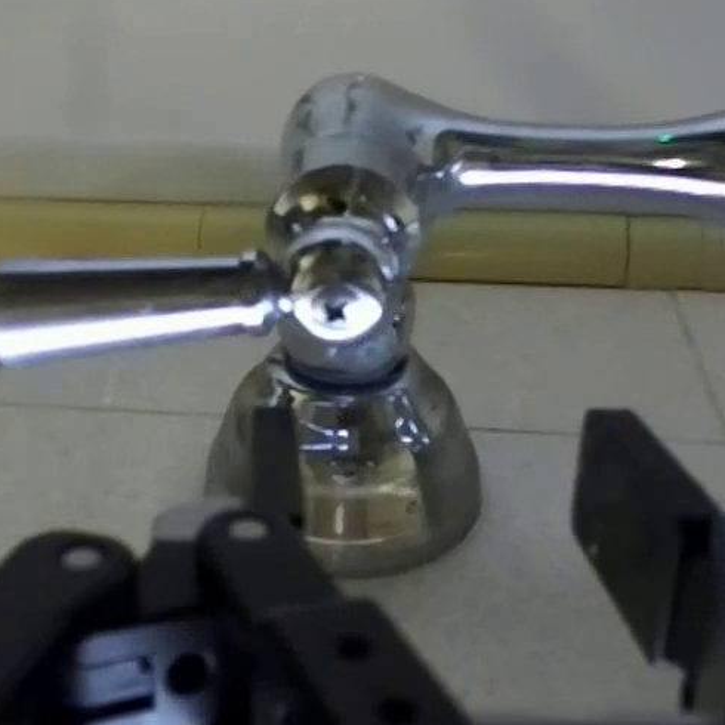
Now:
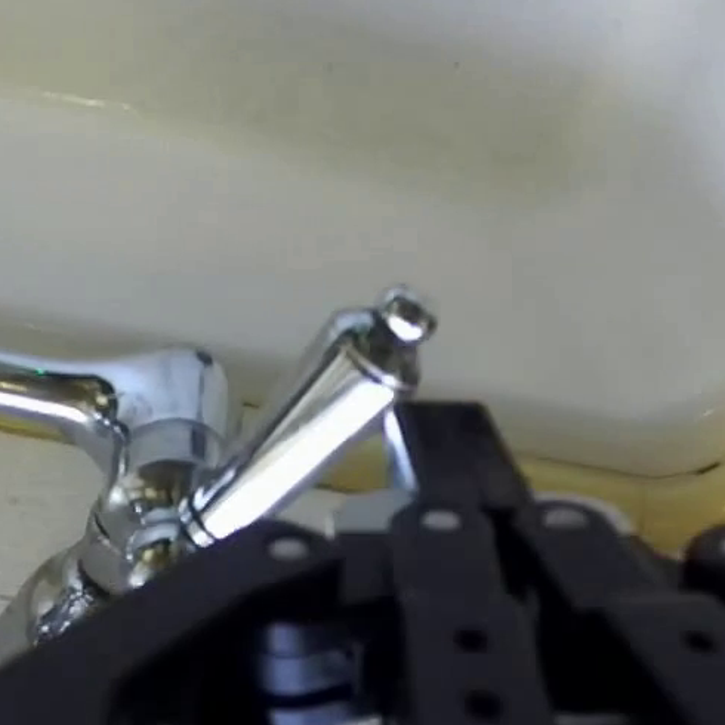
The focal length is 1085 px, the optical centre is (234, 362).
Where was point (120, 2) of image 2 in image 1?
out of view
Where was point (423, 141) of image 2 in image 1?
out of view
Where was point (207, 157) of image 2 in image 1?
out of view
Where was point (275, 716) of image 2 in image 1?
on the gripper
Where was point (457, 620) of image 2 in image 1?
on the gripper
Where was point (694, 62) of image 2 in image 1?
out of view
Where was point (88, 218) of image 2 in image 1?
out of view
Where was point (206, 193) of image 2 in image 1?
out of view
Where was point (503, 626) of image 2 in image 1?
on the gripper
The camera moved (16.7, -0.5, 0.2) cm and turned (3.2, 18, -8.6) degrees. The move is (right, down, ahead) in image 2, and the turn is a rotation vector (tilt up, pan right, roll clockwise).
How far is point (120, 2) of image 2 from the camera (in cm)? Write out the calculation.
Same point in image 1: out of view, so can't triangulate
Depth ≈ 50.5 cm
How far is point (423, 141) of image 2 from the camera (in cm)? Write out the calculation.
Same point in image 1: out of view, so can't triangulate
Depth ≈ 54.1 cm
